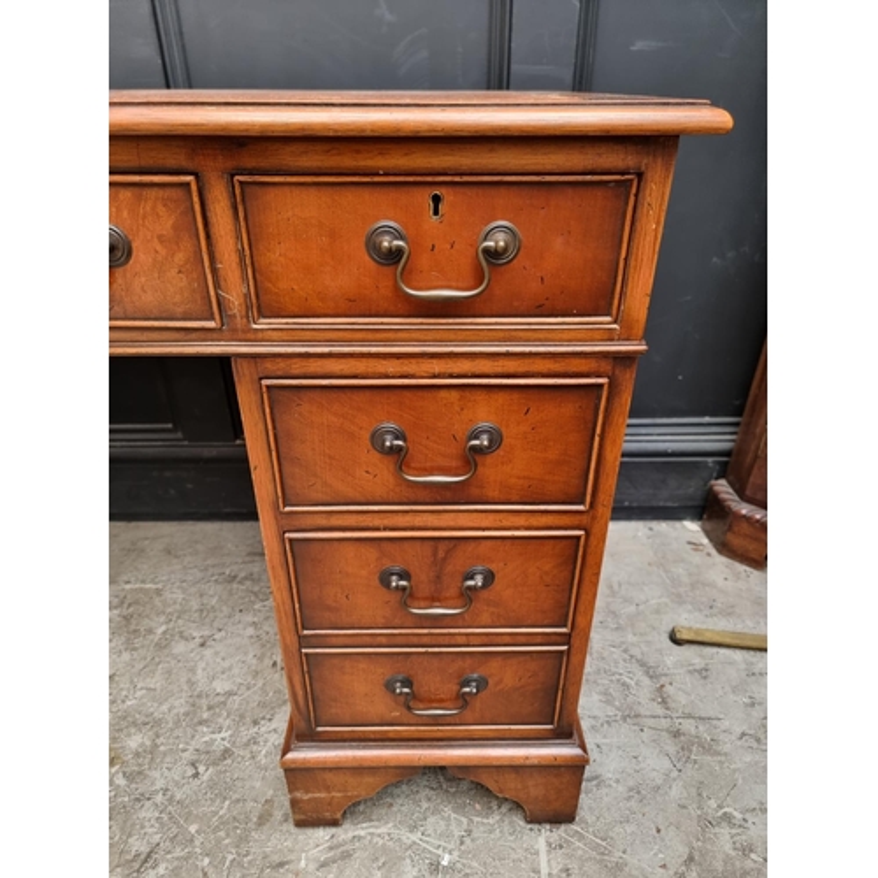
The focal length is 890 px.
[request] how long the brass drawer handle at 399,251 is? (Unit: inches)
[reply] Approximately 4.8 inches.
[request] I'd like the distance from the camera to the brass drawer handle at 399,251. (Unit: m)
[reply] Approximately 0.747 meters.
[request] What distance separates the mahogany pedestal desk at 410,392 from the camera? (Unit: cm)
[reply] Approximately 82.1 centimeters.
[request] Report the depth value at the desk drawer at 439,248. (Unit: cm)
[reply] Approximately 75.3 centimeters.
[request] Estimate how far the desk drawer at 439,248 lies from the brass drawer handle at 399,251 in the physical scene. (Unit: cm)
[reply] Approximately 3.5 centimeters.
